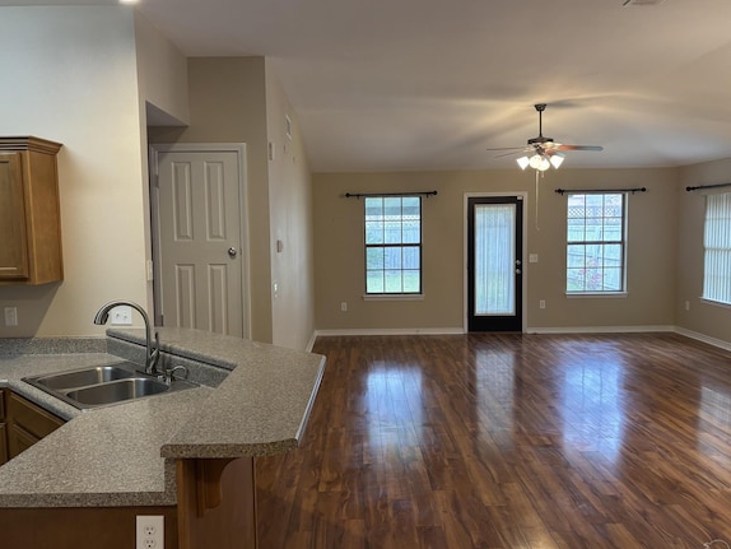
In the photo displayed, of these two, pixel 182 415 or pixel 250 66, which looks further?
pixel 250 66

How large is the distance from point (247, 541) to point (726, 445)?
3.39 m

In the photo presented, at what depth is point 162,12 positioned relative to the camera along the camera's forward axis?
2.92 m

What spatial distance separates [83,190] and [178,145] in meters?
1.01

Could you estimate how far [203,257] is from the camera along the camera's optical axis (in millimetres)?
3804

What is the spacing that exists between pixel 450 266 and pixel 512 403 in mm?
3393

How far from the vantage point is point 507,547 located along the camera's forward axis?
249cm

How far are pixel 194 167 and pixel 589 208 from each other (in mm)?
6004

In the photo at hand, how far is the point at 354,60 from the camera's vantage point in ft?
12.7

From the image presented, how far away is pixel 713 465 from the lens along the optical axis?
3.31m

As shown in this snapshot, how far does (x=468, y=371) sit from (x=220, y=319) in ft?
9.66

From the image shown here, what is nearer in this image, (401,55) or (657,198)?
(401,55)

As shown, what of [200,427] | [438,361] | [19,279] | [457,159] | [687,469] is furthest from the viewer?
[457,159]

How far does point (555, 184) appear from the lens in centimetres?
768

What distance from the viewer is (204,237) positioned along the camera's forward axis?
379 centimetres

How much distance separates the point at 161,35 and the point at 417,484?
10.2 ft

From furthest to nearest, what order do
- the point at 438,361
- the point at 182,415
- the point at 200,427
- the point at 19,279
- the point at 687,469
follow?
the point at 438,361 → the point at 687,469 → the point at 19,279 → the point at 182,415 → the point at 200,427

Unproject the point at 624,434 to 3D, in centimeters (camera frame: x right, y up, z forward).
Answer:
(189, -117, 385)

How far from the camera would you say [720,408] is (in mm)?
4395

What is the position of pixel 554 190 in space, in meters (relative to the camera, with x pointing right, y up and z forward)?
(2.74, 1.22, 7.67)

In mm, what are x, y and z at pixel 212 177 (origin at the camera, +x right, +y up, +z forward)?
(-1088, 685, 3740)

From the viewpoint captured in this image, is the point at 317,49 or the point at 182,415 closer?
the point at 182,415

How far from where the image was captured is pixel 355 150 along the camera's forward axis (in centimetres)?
677
